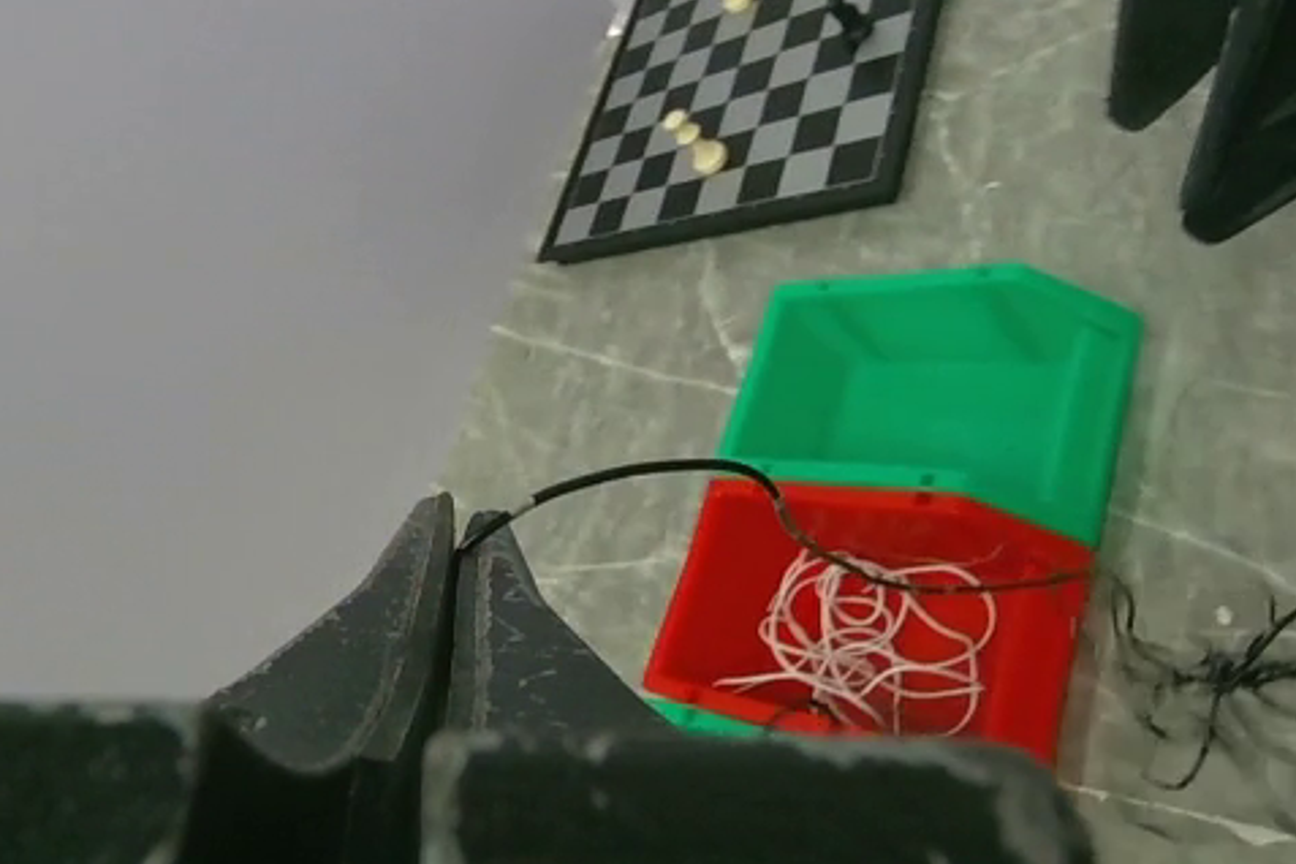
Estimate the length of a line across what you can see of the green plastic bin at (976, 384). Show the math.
True size ≈ 18.4 cm
Edges: (758, 342), (1123, 419)
Apparent size = √((1123 - 758)² + (419 - 342)²) = 373 px
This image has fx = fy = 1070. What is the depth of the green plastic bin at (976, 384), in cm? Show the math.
Depth = focal length × true size / apparent size = 1070 × 18.4 / 373 = 52.8 cm
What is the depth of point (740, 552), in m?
0.57
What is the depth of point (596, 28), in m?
1.03
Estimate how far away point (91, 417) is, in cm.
70.3
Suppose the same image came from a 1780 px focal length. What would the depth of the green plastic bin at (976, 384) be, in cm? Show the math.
Depth = focal length × true size / apparent size = 1780 × 18.4 / 373 = 87.8 cm
